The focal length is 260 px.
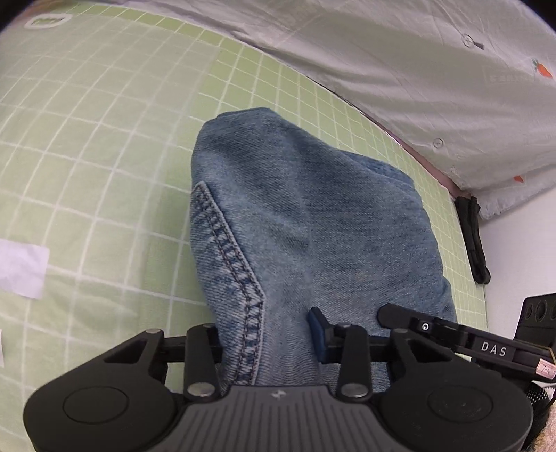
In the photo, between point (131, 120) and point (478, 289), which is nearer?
point (131, 120)

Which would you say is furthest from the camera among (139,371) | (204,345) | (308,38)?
(308,38)

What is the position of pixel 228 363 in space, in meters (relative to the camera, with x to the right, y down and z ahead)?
(-0.023, 0.052, 0.111)

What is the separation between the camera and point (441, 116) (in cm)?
48.7

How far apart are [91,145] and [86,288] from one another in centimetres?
12.9

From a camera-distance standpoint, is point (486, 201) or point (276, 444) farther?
point (486, 201)

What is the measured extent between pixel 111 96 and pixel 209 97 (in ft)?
0.399

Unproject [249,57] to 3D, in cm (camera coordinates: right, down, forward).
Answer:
(-4.9, -32.2, 34.5)

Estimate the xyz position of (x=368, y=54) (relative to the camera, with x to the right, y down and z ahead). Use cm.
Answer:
(17.9, -38.9, 38.4)

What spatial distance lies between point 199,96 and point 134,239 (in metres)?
0.193

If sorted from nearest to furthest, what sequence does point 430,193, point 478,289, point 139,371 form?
point 139,371 < point 430,193 < point 478,289

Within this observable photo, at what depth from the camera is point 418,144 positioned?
1.915 ft

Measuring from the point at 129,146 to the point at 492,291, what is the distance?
103.3 centimetres

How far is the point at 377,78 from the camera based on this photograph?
432mm

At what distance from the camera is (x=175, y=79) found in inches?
9.84

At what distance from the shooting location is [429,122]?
51.2 cm

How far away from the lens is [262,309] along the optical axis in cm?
11.9

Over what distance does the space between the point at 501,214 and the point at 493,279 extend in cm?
23.9

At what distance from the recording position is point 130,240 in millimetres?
181

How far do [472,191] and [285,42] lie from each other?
2.601 ft

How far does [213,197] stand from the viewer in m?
0.132

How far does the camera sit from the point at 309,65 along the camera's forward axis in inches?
16.11
